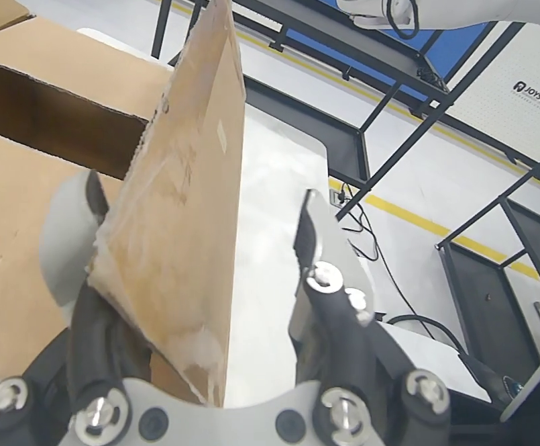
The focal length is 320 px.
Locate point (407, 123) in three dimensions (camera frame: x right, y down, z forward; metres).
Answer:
(1.178, -0.850, 2.855)

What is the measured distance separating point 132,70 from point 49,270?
0.840 ft

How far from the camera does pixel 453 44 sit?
275.9 centimetres

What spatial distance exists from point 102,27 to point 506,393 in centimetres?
255.1

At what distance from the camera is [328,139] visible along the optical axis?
1223mm

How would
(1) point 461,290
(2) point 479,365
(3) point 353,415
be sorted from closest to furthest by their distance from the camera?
(3) point 353,415 → (2) point 479,365 → (1) point 461,290

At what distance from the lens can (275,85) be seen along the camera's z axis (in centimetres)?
237.3

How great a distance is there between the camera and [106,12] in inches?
78.70

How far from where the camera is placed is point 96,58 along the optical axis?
0.263m

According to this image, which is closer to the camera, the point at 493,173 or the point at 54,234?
the point at 54,234

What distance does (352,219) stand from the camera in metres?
1.676

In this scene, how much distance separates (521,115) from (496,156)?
16.61 inches

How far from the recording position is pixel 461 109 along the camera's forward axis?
310.6 centimetres

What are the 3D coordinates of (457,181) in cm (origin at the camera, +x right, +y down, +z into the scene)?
(136.5, -30.4, 249.2)

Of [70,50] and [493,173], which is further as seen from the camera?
[493,173]

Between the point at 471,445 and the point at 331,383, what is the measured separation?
32.64 inches

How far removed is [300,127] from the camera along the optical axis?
1.181 m

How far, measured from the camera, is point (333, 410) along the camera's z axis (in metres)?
0.071

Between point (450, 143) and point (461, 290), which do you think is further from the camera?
point (450, 143)

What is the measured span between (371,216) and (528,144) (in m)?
2.561

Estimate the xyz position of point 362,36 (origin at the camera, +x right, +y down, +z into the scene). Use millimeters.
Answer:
(286, -569, 976)

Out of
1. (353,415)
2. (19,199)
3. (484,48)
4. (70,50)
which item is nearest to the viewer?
(353,415)
